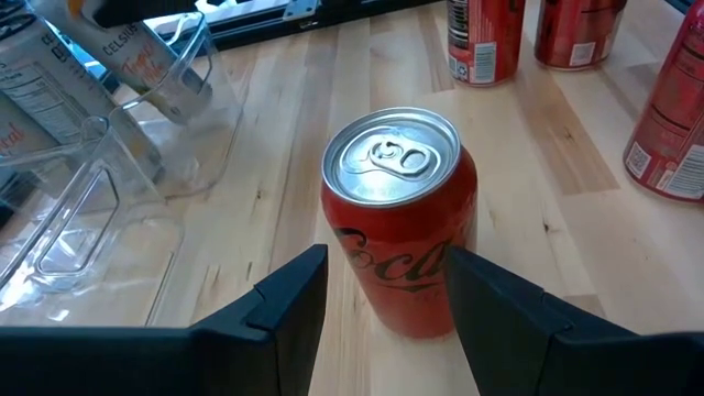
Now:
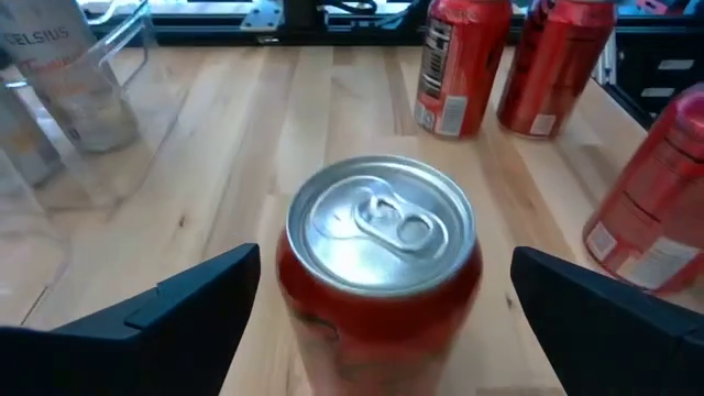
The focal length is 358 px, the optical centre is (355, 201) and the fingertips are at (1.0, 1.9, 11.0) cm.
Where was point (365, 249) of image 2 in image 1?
[379, 177]
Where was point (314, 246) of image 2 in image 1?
[343, 181]
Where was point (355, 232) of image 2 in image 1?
[371, 167]
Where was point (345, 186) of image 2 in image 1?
[364, 136]
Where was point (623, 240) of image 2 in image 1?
[657, 155]
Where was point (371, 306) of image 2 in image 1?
[386, 214]
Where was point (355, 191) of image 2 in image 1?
[370, 139]
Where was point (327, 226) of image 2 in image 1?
[351, 165]
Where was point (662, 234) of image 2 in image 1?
[694, 143]
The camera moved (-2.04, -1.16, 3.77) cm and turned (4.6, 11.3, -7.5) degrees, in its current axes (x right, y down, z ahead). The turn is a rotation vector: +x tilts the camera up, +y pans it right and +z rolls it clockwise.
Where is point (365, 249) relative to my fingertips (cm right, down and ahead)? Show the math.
Match in image 1: (379, 177)
Lens distortion: small
Without the rotation = (379, 177) rotated by (-4.6, -11.3, 7.5) degrees = (309, 204)
Disparity in x = 309 − 365 = -56 px
Pixels from centre = 309 − 355 = -46 px
Depth = (focal length × move right − pixels from centre × move ahead) ÷ disparity = (358 × (-2.04) − (-46) × 3.77) ÷ (-56) = (-730.32 − (-173.42)) ÷ (-56) = -556.9 ÷ (-56) = 9.9 cm
Right of the camera = (x − centre x) × depth ÷ focal length = (365 − 355) × 9.9 ÷ 358 = 0.3 cm
Down from the camera = (y − centre y) × depth ÷ focal length = (249 − 201) × 9.9 ÷ 358 = 1.3 cm
From the fingertips = (right, down, depth) − fingertips = (0.3, 1.3, 9.9) − (1.0, 1.9, 11.0) = (-0.7, -0.6, -1.1) cm
If I closed now, would that point be between the fingertips? yes
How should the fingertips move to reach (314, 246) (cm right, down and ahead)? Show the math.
Match in image 1: (343, 181)
Lens distortion: small
Without the rotation = (343, 181) rotated by (-4.6, -11.3, 7.5) degrees = (272, 203)
Disparity in y = 203 − 246 = -43 px
Pixels from centre = 203 − 201 = 2 px
Depth = (focal length × move down − pixels from centre × move ahead) ÷ disparity = (358 × (-1.16) − 2 × 3.77) ÷ (-43) = (-415.28 − 7.54) ÷ (-43) = -422.82 ÷ (-43) = 9.8 cm
Right of the camera = (x − centre x) × depth ÷ focal length = (314 − 355) × 9.8 ÷ 358 = -1.1 cm
Down from the camera = (y − centre y) × depth ÷ focal length = (246 − 201) × 9.8 ÷ 358 = 1.2 cm
From the fingertips = (right, down, depth) − fingertips = (-1.1, 1.2, 9.8) − (1.0, 1.9, 11.0) = (-2.1, -0.7, -1.2) cm
If I closed now, would that point be between the fingertips? maybe
